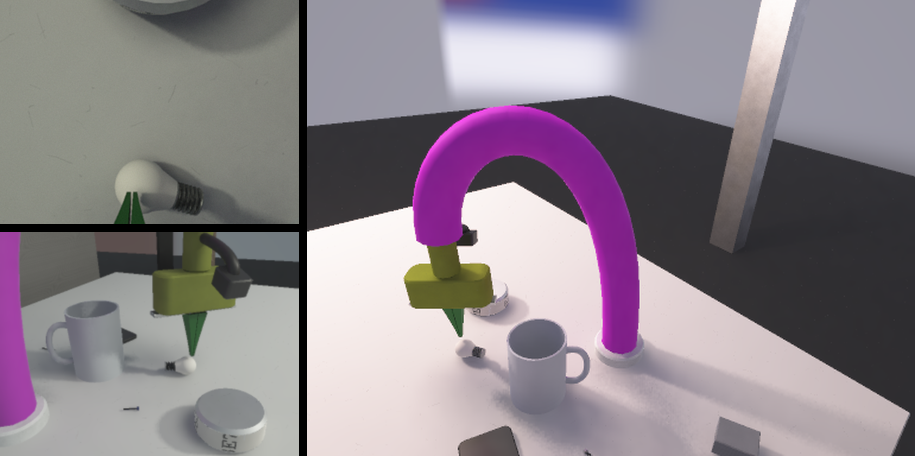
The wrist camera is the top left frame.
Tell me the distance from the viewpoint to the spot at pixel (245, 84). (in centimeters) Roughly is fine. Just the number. 17
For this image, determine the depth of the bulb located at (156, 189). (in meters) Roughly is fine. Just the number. 0.16
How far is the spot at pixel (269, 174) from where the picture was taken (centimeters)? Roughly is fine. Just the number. 19
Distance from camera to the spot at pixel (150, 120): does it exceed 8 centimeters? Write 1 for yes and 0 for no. 1
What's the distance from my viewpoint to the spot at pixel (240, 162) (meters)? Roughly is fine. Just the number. 0.19
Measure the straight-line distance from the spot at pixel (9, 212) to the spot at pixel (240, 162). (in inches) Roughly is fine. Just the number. 6
